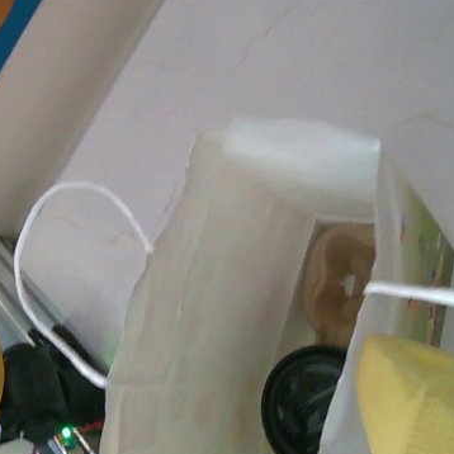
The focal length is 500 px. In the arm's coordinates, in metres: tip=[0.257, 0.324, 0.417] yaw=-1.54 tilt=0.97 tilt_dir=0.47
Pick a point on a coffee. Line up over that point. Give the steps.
Coffee: at (302, 392)
Where the gripper would land: (432, 373)
Error right in the picture ~ -0.071 m
Error up in the picture ~ -0.013 m
Picture right, in the arm's axes = (cos(yaw), sin(yaw)) = (cos(-1.54), sin(-1.54)) = (0.031, -1.000)
Picture up, in the arm's axes = (-sin(yaw), cos(yaw)) = (1.000, 0.031)
Move = error right * picture right + error up * picture up = -0.071 * (0.031, -1.000) + (-0.013) * (1.000, 0.031) = (-0.015, 0.071) m
Goal = tip + move = (0.257, 0.324) + (-0.015, 0.071) = (0.242, 0.395) m
Distance to move = sqrt((-0.015)**2 + 0.071**2) = 0.073 m
Already lined up (within 0.02 m)? 0.073 >= 0.02, so no
